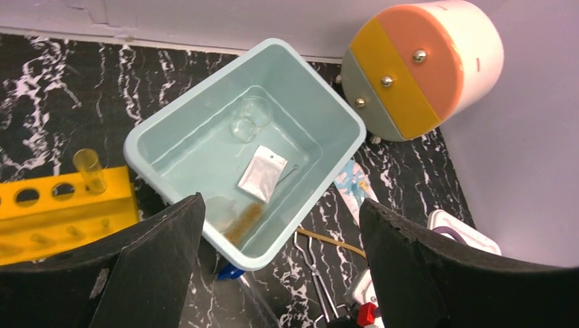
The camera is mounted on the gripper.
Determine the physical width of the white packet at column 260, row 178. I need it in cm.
5.7 cm.
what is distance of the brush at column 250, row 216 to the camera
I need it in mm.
481 mm.
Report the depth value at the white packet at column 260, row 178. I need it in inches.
20.2 in.
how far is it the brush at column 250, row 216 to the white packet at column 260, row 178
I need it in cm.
7.1 cm.
